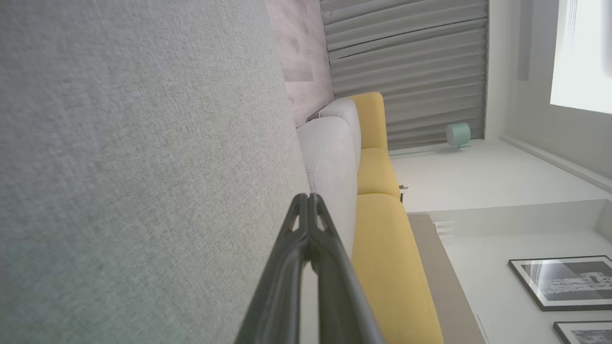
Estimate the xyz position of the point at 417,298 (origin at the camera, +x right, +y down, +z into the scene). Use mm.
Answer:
(429, 450, 883)

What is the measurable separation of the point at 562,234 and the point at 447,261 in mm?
1194

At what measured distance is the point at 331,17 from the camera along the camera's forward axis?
309.2cm

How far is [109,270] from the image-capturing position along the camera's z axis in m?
0.097

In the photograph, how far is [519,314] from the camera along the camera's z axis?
1.259 m

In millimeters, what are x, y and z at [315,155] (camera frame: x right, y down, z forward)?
(30, -80, 704)

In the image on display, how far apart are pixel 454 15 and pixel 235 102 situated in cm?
382.0

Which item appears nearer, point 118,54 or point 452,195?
point 118,54

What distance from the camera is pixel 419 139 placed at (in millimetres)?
3511

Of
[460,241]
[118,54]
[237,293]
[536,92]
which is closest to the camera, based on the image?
[118,54]

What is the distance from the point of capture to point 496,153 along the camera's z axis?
274.9 cm

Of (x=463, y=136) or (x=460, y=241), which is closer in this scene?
(x=460, y=241)

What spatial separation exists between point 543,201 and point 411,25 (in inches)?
99.99

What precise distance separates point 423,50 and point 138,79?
3.751 meters

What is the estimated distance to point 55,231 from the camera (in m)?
0.082

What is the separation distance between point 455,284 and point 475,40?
10.446 feet

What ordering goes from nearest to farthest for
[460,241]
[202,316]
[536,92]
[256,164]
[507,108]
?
1. [202,316]
2. [256,164]
3. [460,241]
4. [536,92]
5. [507,108]

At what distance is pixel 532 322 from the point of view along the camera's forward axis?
1198mm

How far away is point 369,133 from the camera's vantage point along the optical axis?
9.035 feet

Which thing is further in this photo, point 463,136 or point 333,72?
point 333,72

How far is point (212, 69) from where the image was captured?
177 millimetres

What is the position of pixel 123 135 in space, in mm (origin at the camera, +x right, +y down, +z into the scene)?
(-86, -22, 108)

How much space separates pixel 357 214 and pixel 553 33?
9.313 feet
